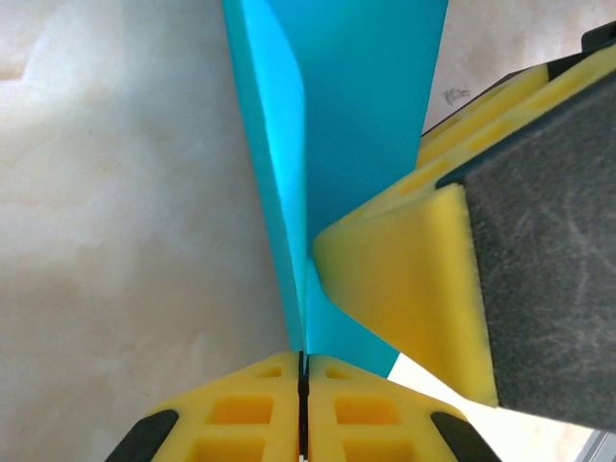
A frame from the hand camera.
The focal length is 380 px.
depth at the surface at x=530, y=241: 4.9cm
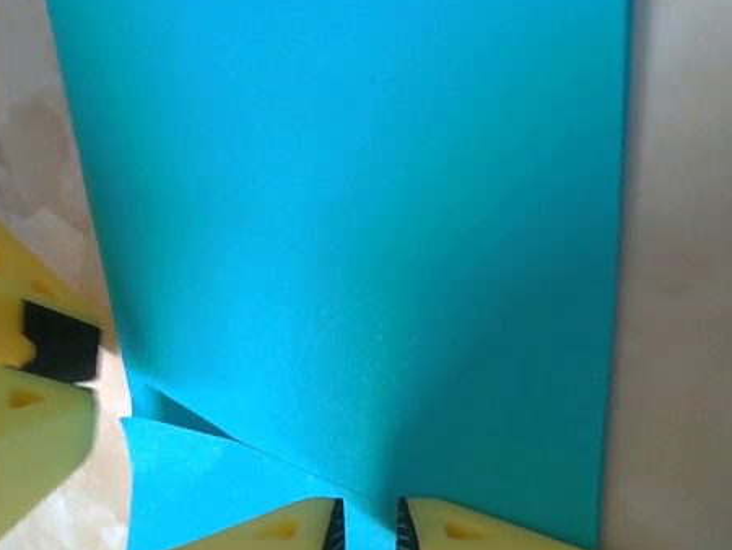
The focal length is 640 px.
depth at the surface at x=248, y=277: 10.3cm
